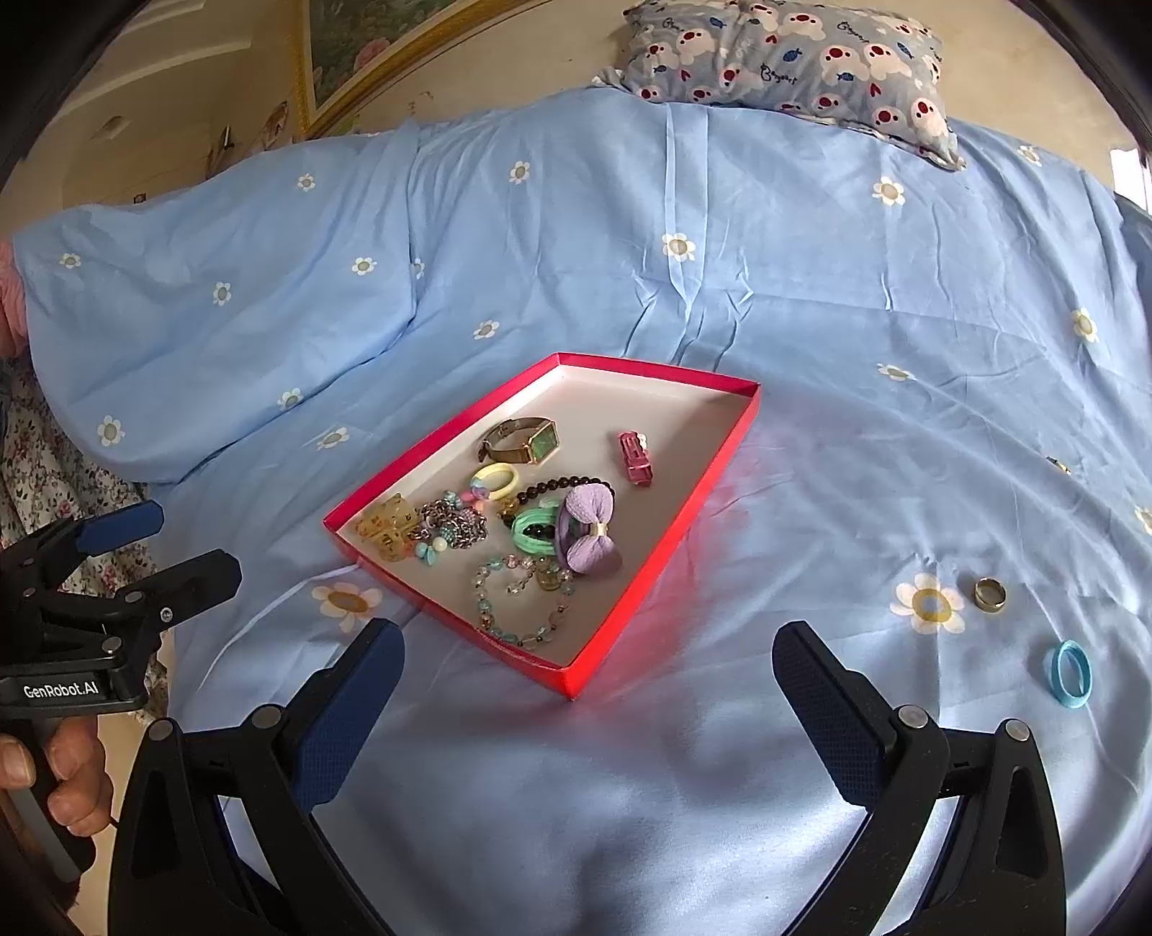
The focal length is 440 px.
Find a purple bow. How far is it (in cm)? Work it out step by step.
Position in the image: (585, 511)
Edge pixels: (579, 485), (591, 574)
Apparent size = √((591 − 579)² + (574 − 485)²) = 90 px
Real size ≈ 4.7 cm
Depth = focal length × real size / apparent size = 440 × 4.7 / 90 = 23.0 cm
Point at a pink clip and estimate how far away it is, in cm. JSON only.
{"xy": [633, 446], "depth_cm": 31.9}
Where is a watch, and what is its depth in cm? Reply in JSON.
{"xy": [541, 443], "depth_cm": 33.3}
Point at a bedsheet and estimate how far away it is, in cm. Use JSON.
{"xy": [245, 343], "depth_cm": 55.9}
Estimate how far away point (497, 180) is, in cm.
63.1
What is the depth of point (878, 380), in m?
0.36
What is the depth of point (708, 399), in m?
0.37
